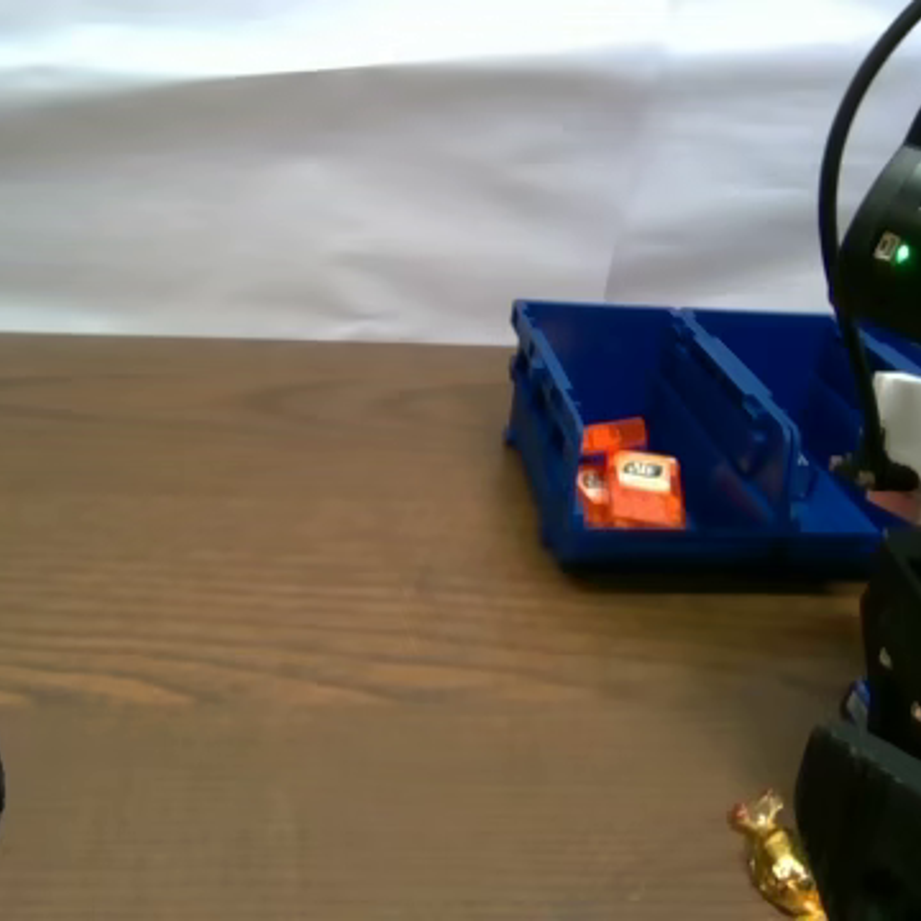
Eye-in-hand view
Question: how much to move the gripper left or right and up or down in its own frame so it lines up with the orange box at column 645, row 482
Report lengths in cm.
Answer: Right: 11.1 cm / down: 11.8 cm

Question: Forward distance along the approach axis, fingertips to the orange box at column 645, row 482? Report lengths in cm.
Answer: 30.0 cm

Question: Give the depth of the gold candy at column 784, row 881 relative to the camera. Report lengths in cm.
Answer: 26.6 cm

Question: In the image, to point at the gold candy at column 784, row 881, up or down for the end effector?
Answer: Down

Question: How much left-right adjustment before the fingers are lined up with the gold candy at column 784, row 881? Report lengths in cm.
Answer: Right: 12.3 cm

